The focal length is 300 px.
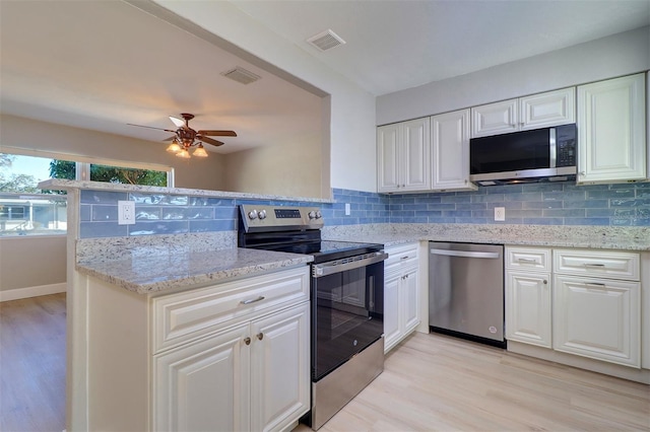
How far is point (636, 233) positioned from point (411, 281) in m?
1.72

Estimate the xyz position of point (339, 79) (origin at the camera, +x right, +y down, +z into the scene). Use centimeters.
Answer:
(14, -130, 280)

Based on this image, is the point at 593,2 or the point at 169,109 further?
the point at 169,109

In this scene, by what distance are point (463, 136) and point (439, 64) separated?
69 centimetres

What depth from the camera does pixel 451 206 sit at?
316cm

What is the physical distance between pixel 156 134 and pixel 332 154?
12.7 ft

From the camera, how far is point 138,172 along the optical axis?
5609 millimetres

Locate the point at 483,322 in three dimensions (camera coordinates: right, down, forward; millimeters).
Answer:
(1316, 887, 2447)

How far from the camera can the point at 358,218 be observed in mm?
3045

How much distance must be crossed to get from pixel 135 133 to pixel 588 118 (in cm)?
596

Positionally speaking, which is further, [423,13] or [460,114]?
[460,114]

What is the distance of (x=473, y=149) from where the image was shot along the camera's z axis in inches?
106

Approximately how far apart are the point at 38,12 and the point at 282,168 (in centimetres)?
393

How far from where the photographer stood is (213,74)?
2.91m

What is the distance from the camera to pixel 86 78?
3.01 meters

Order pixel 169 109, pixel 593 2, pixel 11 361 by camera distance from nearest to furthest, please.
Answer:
1. pixel 593 2
2. pixel 11 361
3. pixel 169 109

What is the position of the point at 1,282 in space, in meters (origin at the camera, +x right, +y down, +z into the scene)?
(-4.33, 0.89, 3.96)

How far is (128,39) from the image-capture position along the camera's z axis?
2328 mm

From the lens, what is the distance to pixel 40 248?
14.1ft

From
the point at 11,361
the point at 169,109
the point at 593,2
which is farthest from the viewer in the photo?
the point at 169,109

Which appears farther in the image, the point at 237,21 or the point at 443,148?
the point at 443,148

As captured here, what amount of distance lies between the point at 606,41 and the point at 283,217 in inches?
108

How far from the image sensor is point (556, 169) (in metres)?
2.30
